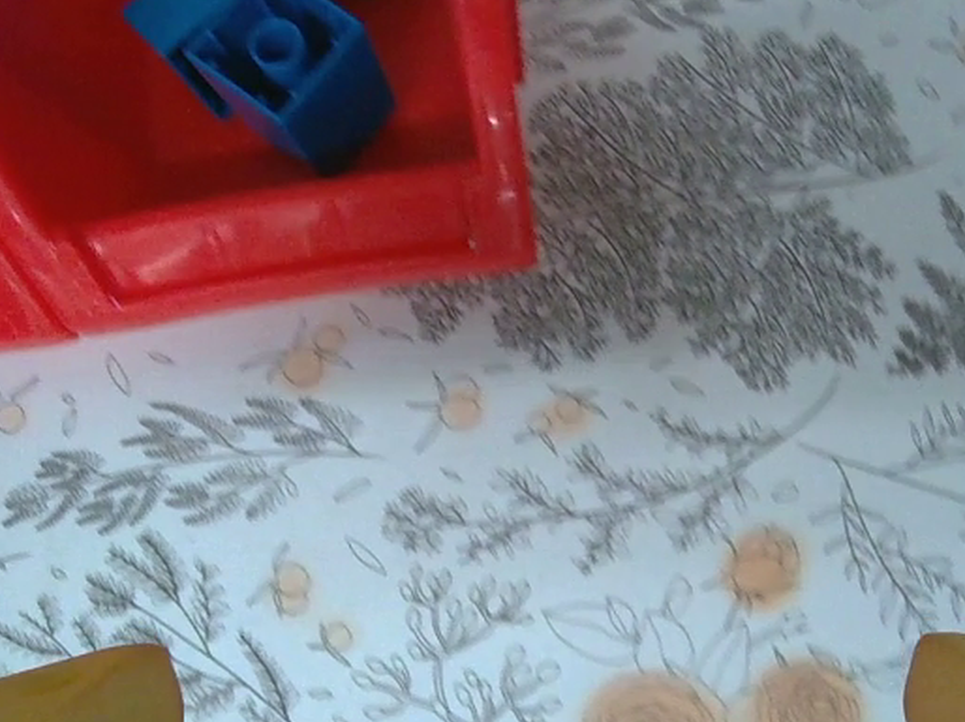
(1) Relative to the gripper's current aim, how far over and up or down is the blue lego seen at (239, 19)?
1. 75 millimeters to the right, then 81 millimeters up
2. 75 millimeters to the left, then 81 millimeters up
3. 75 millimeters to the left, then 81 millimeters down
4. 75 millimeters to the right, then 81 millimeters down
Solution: 2. 75 millimeters to the left, then 81 millimeters up
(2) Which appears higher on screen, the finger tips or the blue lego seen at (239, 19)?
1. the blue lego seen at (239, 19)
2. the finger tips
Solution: 1. the blue lego seen at (239, 19)
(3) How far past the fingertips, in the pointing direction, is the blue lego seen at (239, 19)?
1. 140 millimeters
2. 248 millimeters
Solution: 1. 140 millimeters
